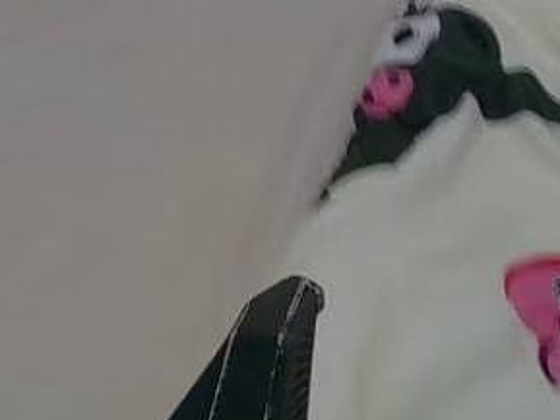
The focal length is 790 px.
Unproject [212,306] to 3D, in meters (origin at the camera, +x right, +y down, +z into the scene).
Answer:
(-0.038, 0.055, 0.466)

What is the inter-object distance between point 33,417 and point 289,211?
0.608 ft

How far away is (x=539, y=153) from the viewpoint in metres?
0.426

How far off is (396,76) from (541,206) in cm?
14.7

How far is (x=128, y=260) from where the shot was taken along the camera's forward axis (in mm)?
508

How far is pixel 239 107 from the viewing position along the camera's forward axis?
0.610 m

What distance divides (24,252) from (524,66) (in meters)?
0.341

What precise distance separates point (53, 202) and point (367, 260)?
0.902ft

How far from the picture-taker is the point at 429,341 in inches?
13.30

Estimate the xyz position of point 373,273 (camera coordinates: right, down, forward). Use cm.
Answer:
(4.4, 3.0, 36.8)

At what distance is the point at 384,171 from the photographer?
428 mm

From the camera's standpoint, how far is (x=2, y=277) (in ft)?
1.705

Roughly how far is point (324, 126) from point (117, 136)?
0.523ft

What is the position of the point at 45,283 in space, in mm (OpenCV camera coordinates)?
(-141, 44, 509)

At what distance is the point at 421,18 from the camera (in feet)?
1.772

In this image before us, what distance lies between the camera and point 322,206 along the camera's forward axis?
42.5cm

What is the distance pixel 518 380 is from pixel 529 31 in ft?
0.921

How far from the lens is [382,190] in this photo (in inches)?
16.23
